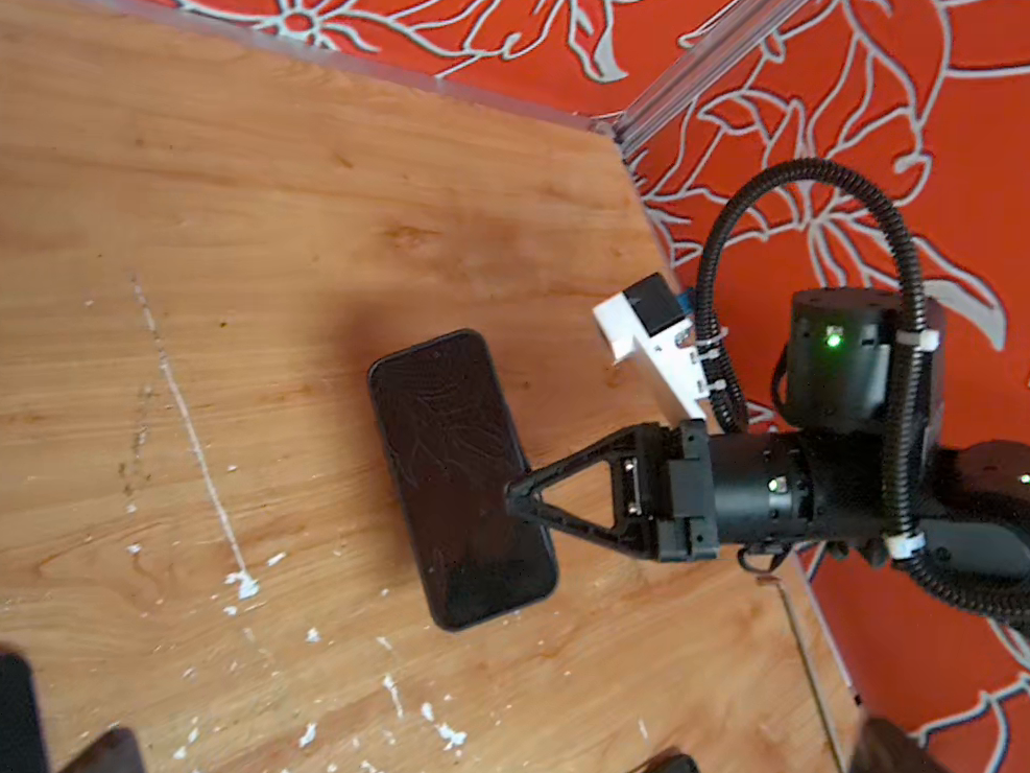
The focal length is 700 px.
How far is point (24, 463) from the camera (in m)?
0.328
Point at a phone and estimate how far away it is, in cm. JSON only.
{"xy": [438, 398], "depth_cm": 42.2}
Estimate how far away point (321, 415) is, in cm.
43.8
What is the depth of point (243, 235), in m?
0.455
